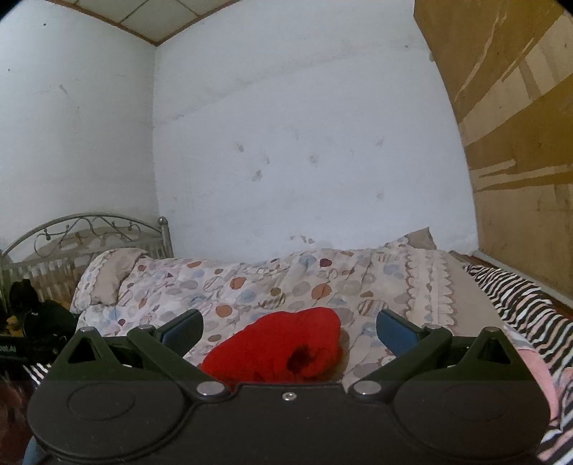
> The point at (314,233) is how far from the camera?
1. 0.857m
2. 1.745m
2
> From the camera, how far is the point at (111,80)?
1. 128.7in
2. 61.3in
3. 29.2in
2
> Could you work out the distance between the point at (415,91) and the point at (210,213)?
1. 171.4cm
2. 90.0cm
1
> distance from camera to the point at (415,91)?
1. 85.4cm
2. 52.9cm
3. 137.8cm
3
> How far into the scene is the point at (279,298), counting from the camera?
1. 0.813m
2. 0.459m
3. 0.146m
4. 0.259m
1
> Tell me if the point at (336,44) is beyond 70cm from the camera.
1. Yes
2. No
1
